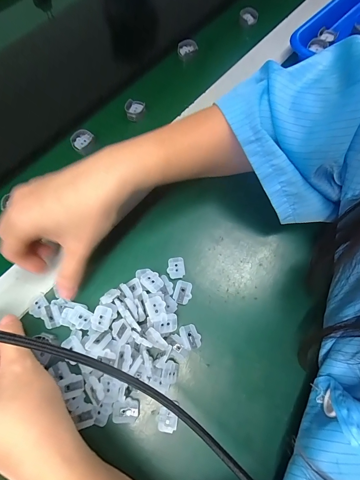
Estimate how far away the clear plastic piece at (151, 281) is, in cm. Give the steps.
Endpoints: (143, 274), (159, 290)
Physical size ≈ 2.2 cm
Size in pixels = √((159 − 143)² + (290 − 274)²) = 23 px
Focal length ≈ 250 px
Depth = focal length × physical size ÷ size in pixels = 250 × 2.2 ÷ 23 = 23.9 cm
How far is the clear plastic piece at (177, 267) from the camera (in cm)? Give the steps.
Endpoints: (176, 257), (176, 279)
Physical size ≈ 2.2 cm
Size in pixels = 279 − 257 = 22 px
Depth = focal length × physical size ÷ size in pixels = 250 × 2.2 ÷ 22 = 25.0 cm
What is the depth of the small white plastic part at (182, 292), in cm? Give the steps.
Endpoints: (182, 280), (182, 305)
Physical size ≈ 2.4 cm
Size in pixels = 305 − 280 = 25 px
Depth = focal length × physical size ÷ size in pixels = 250 × 2.4 ÷ 25 = 24.0 cm
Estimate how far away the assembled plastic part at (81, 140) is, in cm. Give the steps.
Endpoints: (83, 129), (83, 155)
Physical size ≈ 3.4 cm
Size in pixels = 155 − 129 = 26 px
Depth = focal length × physical size ÷ size in pixels = 250 × 3.4 ÷ 26 = 32.7 cm
